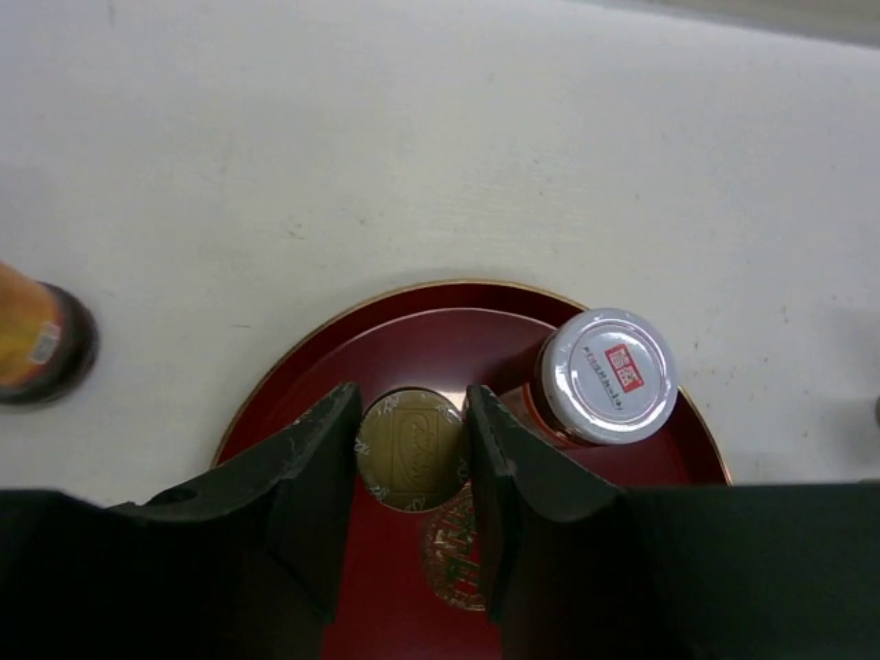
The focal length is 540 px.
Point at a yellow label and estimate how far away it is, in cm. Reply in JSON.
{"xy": [29, 308], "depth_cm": 23.2}
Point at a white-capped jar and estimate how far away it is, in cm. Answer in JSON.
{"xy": [602, 385], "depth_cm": 23.6}
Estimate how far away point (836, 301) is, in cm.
38.6
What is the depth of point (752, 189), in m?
0.396
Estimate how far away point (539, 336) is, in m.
0.339
